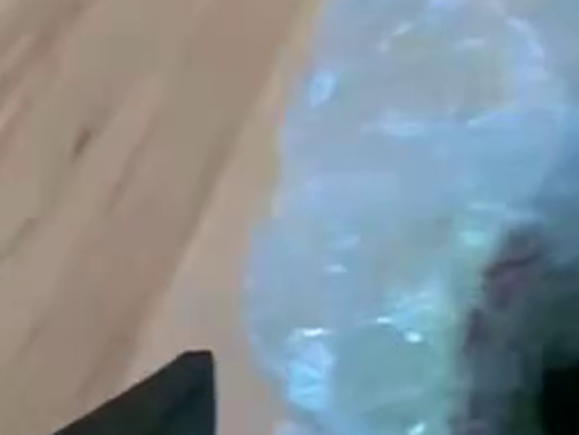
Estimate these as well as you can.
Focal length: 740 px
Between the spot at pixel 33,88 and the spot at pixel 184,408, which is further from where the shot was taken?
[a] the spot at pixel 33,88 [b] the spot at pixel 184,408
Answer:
[a]
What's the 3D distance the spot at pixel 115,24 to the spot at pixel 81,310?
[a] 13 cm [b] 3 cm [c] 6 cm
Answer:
[c]
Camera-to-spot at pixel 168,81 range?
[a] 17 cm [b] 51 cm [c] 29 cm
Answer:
[a]
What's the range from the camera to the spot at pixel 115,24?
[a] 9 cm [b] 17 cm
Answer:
[b]
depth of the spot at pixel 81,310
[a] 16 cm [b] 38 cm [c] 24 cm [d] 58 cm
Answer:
[a]
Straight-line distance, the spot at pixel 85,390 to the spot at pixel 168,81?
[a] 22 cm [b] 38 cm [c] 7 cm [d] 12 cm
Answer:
[c]
